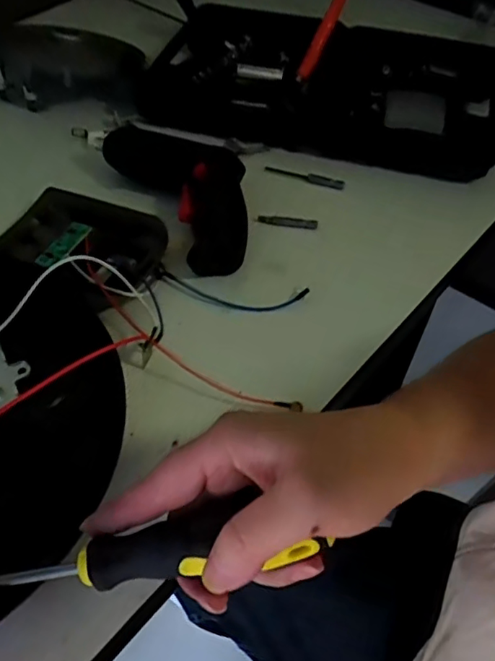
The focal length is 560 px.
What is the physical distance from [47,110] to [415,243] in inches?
14.82

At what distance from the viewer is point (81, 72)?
541 mm

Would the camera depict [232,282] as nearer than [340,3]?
Yes

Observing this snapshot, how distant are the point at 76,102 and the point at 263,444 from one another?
46.8 cm

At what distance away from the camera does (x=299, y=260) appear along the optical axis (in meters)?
0.435

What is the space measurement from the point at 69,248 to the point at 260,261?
0.469 feet

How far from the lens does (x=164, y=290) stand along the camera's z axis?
0.406 metres

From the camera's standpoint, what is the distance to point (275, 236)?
0.451 meters

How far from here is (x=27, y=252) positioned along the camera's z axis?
438 mm

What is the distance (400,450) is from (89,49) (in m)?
0.510

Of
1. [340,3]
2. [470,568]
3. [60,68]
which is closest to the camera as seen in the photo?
[470,568]

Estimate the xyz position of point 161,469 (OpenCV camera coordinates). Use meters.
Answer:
(-0.034, 0.055, 0.217)

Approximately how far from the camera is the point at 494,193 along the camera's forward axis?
488mm

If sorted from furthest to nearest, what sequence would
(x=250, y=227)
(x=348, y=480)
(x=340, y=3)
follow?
(x=340, y=3) → (x=250, y=227) → (x=348, y=480)

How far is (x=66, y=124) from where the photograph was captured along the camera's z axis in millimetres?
546

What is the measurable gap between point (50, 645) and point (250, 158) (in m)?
0.409

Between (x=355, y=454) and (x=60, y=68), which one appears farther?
(x=60, y=68)

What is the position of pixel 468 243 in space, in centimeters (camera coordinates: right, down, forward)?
(17.9, -7.0, 46.1)

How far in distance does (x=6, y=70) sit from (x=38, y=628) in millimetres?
522

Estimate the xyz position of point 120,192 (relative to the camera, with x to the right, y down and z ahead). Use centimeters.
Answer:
(-10.7, -11.6, 48.1)

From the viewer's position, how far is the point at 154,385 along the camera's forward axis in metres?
0.363

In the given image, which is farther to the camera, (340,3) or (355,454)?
(340,3)

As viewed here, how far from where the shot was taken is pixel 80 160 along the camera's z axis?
1.676ft
